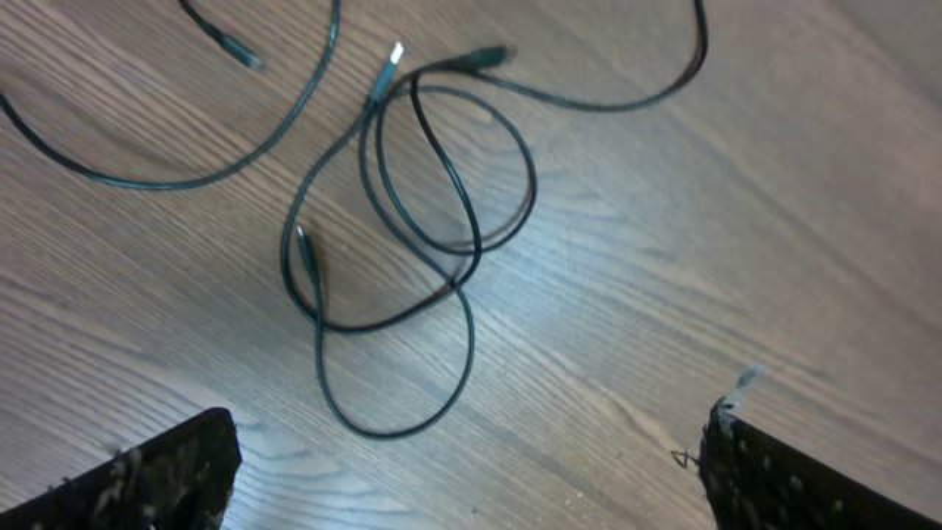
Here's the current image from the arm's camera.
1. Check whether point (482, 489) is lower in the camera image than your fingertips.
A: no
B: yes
B
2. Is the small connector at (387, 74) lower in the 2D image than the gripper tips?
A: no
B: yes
A
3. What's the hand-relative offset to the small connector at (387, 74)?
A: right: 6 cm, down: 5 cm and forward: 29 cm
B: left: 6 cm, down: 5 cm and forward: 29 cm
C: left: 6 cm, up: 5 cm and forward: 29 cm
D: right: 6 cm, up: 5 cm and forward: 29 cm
C
